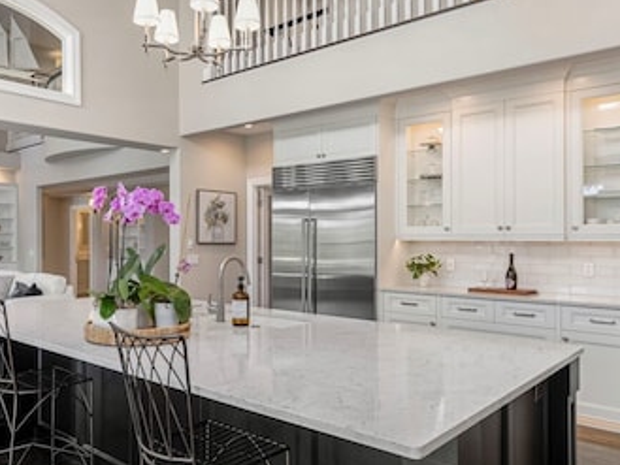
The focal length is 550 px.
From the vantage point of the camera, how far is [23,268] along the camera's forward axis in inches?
407

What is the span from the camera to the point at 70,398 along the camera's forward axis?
10.8 feet

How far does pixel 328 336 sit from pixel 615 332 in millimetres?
2388

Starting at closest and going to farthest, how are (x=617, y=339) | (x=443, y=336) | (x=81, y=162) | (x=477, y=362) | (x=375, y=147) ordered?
(x=477, y=362), (x=443, y=336), (x=617, y=339), (x=375, y=147), (x=81, y=162)

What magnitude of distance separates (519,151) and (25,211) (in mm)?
9188

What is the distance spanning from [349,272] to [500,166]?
160 centimetres

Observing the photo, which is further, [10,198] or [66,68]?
[10,198]

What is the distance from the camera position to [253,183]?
6959 millimetres

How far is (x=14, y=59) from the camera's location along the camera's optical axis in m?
4.82

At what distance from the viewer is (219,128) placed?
601 cm

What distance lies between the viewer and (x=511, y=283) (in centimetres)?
486

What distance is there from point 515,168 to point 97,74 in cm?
405

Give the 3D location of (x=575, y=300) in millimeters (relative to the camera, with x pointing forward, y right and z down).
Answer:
(4305, 1868, 487)

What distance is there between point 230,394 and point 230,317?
55.8 inches

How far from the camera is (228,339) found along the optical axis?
2632 mm

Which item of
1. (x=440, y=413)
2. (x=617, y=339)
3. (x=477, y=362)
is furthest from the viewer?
(x=617, y=339)

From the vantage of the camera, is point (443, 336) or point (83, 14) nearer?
point (443, 336)

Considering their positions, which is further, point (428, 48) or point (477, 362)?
point (428, 48)

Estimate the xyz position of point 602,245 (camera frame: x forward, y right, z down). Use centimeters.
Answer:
(471, 224, 10)

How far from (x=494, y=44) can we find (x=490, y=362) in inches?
111

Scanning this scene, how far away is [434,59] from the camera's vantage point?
4.54 metres

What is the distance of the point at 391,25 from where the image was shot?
4.75m

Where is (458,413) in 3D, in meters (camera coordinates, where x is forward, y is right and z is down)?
(1.61, 0.40, 0.50)
